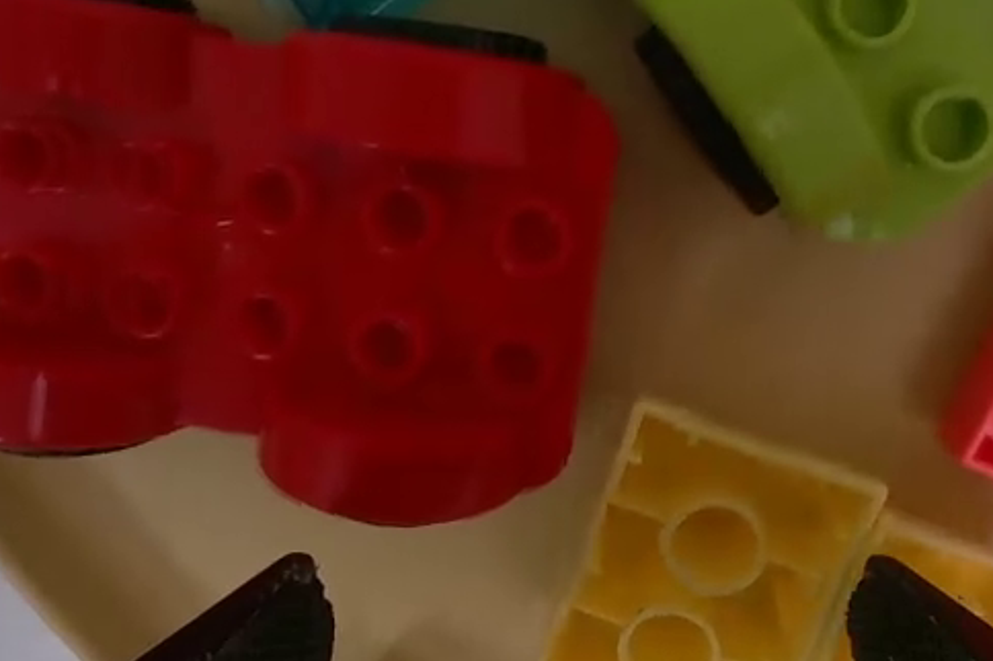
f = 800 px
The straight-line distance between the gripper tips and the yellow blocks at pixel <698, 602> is 18 millimetres.
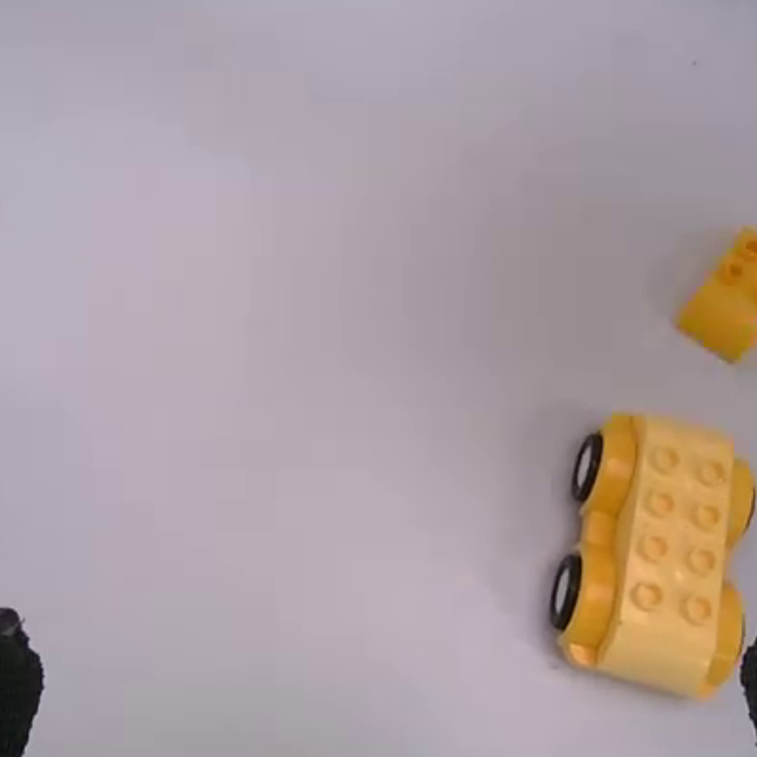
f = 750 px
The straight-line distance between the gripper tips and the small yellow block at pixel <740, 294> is 272 millimetres.
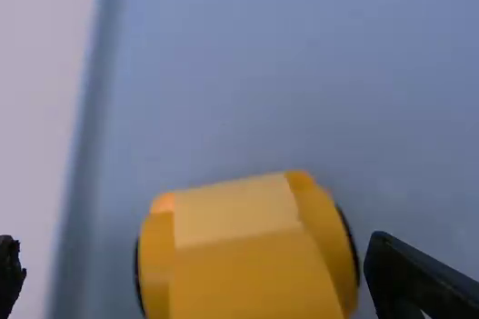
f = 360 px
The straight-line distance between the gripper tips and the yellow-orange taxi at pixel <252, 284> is 22 millimetres.
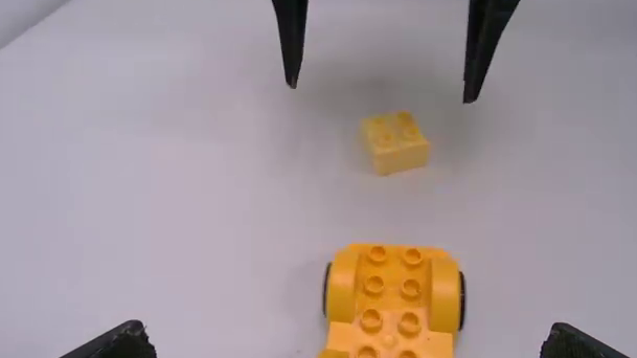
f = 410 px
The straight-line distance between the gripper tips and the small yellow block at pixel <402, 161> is 170 millimetres.
